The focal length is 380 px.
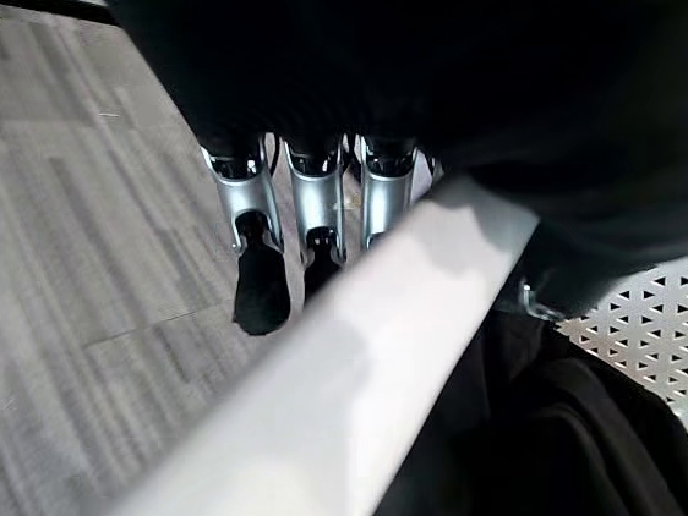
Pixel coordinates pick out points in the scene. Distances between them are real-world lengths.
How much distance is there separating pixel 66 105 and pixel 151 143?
6.65 inches

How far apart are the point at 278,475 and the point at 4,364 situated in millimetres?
702

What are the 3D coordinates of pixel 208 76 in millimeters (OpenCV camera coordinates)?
(-22, -29, 65)

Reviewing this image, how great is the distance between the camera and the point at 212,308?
764 millimetres

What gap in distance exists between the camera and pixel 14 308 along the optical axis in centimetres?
60.1

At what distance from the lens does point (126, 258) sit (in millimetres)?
738

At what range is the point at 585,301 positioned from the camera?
90 millimetres

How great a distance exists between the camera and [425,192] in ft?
0.259

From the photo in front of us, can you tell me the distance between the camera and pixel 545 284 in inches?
3.60

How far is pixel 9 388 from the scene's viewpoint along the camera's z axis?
0.541m

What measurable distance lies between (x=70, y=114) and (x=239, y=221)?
0.960m

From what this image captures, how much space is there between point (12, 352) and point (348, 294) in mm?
708

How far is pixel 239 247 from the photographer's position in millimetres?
128

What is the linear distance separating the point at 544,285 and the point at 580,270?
10 mm

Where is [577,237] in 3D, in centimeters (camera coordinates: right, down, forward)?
(4.5, -0.4, 7.3)

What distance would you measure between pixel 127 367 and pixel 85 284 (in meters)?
0.166

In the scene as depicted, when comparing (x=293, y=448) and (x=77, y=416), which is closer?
(x=293, y=448)

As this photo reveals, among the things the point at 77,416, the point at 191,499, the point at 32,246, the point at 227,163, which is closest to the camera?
the point at 191,499

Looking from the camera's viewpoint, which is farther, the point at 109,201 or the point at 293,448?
the point at 109,201

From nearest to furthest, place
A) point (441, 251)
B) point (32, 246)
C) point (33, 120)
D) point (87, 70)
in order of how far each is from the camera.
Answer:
point (441, 251) → point (32, 246) → point (33, 120) → point (87, 70)

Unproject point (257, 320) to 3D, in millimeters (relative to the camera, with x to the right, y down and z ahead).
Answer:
(-24, 18, 107)

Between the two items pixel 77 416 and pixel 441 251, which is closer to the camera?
pixel 441 251

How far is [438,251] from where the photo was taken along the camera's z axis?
7.1cm
